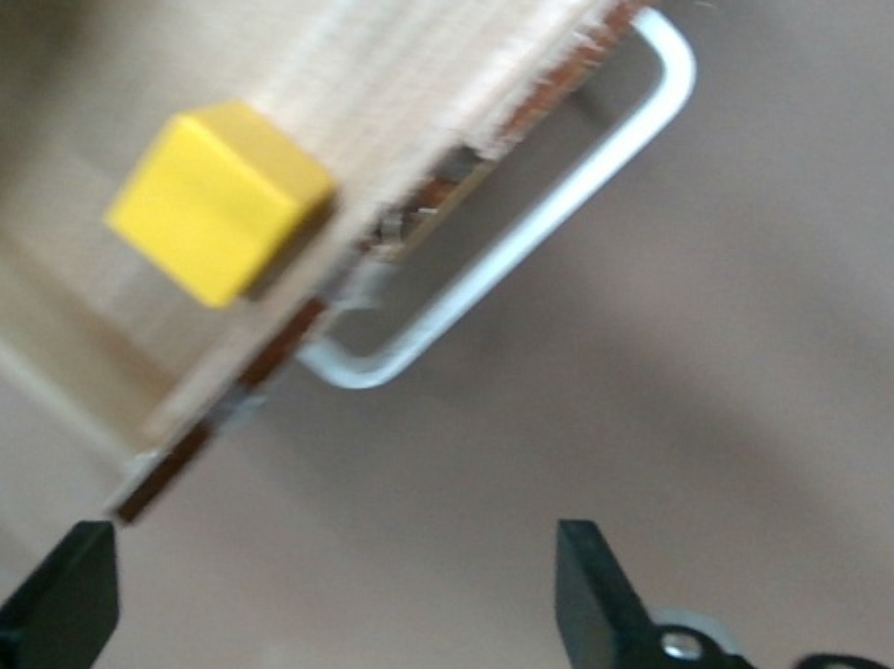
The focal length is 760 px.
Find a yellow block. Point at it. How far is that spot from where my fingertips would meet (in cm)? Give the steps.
Where the fingertips would meet: at (335, 542), depth ≈ 16.4 cm
Yellow block: at (223, 201), depth ≈ 24.4 cm
Ahead = object depth - fingertip depth = 24.4 - 16.4 = 8.0 cm
Right of the fingertips ≈ -4.1 cm
Down from the fingertips ≈ -8.0 cm
Straight-line distance = √(ahead² + right² + down²) = √(8.0² + (-4.1)² + (-8.0)²) = 12.0 cm
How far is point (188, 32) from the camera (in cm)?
27.8
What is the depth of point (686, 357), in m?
0.402
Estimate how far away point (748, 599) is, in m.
0.433
